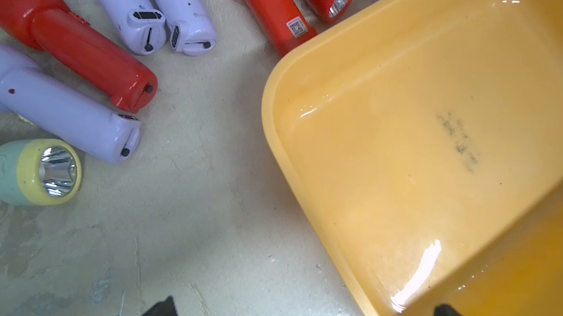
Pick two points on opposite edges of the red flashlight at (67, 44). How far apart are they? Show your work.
Real span ≈ 3.5 cm
Opposite edges: (58, 59), (84, 21)
Span in the image = √((84 - 58)² + (59 - 21)²) = 46 px
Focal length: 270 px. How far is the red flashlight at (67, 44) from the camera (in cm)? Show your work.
Depth = focal length · real span / span in the image = 270 · 3.5 / 46 = 20.5 cm
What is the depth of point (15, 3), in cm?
19.8
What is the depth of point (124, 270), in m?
0.211
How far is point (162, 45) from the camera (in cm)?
24.2
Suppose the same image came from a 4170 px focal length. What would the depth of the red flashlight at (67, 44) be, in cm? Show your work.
Depth = focal length · real span / span in the image = 4170 · 3.5 / 46 = 317.3 cm
